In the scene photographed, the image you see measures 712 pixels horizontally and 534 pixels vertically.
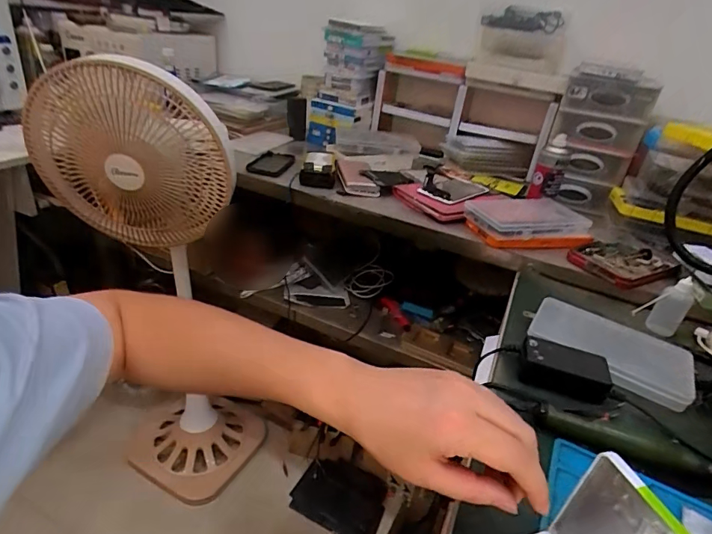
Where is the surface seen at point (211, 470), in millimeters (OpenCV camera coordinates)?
(-367, 517, 1114)

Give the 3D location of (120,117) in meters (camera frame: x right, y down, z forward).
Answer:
(-0.372, -0.237, 0.694)

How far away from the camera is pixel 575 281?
655mm

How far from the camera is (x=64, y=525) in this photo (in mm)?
975

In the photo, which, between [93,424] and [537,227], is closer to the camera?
[537,227]

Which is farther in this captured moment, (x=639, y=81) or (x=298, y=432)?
(x=298, y=432)

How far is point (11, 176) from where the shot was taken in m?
0.91

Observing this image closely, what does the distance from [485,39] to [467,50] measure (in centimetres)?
4.2

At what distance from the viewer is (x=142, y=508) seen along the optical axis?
3.396ft

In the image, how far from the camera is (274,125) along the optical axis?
1098 millimetres

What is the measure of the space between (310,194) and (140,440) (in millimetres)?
831

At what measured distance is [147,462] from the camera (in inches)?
43.35

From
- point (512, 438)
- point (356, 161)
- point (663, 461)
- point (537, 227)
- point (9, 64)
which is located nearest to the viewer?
point (512, 438)

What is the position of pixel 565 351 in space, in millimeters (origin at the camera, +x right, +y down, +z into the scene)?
(228, 92, 480)

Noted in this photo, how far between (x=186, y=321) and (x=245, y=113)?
2.847 feet

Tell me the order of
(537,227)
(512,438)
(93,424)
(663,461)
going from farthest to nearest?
1. (93,424)
2. (537,227)
3. (663,461)
4. (512,438)

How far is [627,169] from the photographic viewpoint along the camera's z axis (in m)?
0.81

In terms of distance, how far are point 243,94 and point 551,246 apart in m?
0.81

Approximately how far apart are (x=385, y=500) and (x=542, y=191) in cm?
83.1

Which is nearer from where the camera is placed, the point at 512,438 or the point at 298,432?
the point at 512,438

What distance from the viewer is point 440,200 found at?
0.76 meters

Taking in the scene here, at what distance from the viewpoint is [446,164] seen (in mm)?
988

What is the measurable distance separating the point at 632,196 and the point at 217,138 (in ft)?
2.28
